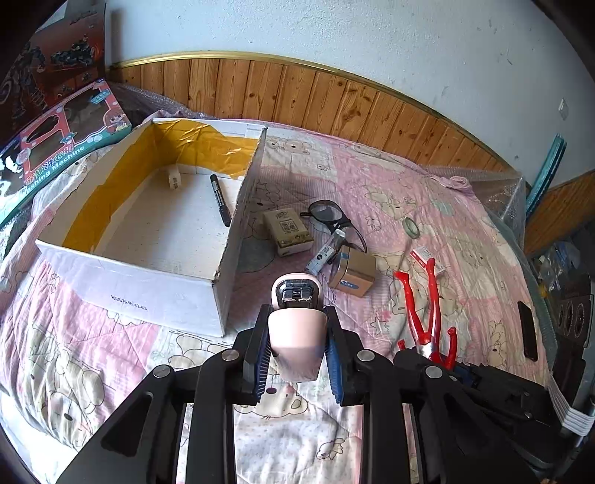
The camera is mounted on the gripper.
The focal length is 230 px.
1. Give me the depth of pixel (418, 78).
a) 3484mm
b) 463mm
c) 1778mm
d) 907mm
b
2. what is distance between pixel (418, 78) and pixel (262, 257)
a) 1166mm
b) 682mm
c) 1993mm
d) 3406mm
b
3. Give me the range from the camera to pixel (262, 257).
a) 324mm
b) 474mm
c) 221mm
a
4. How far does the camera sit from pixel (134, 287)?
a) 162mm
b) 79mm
a
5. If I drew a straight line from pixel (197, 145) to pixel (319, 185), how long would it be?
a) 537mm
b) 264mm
b
